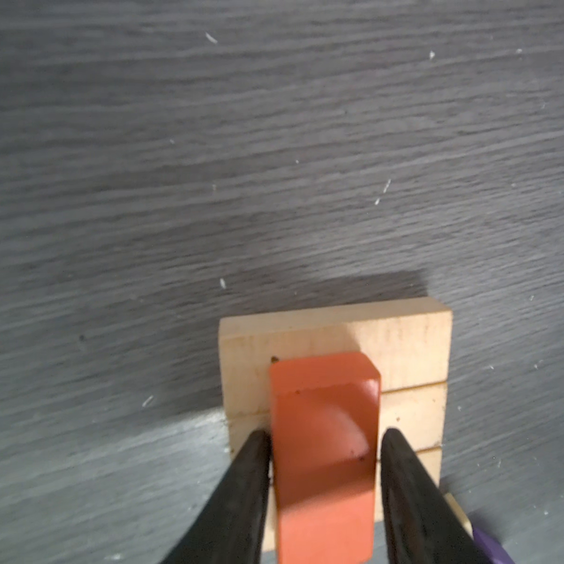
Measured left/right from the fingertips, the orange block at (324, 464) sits 2 mm right.
